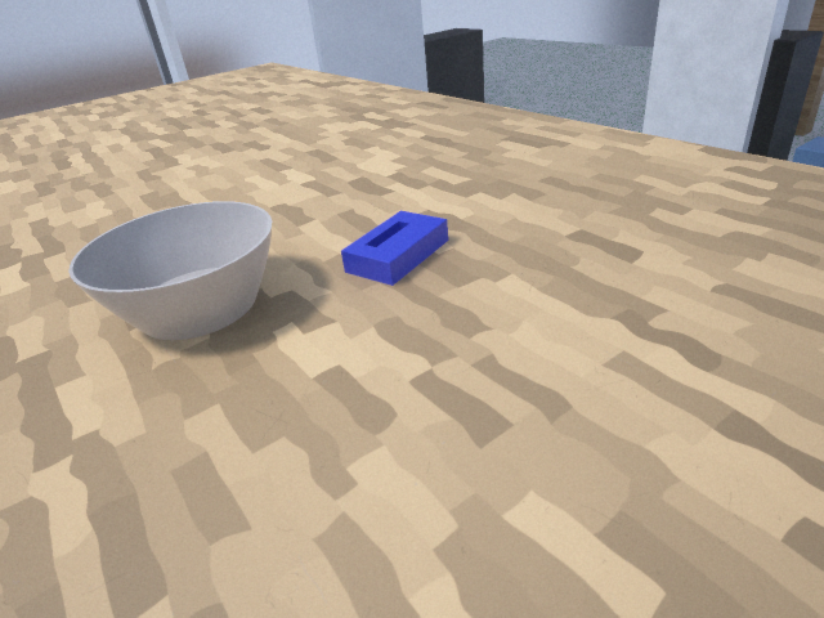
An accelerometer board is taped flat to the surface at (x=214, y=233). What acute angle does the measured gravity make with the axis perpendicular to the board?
65°
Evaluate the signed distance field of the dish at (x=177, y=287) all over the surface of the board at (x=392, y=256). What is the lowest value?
0.04 meters
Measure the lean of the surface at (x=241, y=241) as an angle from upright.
26°
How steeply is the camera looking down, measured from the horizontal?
33°
